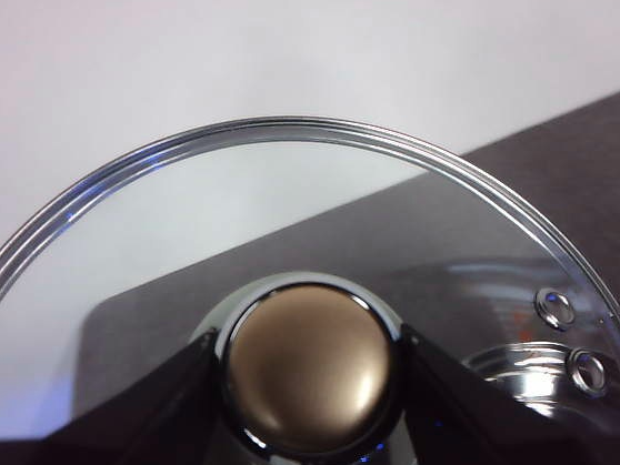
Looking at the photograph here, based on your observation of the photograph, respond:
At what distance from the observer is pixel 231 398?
10.7cm

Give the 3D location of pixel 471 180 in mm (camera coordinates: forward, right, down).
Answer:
(187, 60, -19)

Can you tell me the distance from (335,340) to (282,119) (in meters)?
0.10

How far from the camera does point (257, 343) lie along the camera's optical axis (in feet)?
0.36

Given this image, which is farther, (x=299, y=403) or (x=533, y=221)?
(x=533, y=221)

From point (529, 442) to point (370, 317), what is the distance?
0.150ft

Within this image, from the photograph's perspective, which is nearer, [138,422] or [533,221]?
[138,422]

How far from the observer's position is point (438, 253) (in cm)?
19.3

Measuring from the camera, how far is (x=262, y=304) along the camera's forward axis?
11.3 centimetres

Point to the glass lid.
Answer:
(279, 185)

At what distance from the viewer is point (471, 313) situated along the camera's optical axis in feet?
0.61

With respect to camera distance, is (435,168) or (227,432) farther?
(435,168)

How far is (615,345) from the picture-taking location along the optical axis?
0.17 metres

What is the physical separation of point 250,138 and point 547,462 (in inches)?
5.87

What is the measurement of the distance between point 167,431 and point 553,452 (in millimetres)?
62

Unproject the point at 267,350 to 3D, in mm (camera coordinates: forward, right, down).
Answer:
(109, -9, 26)

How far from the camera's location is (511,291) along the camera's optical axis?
0.18 metres

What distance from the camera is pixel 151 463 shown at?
8.4cm
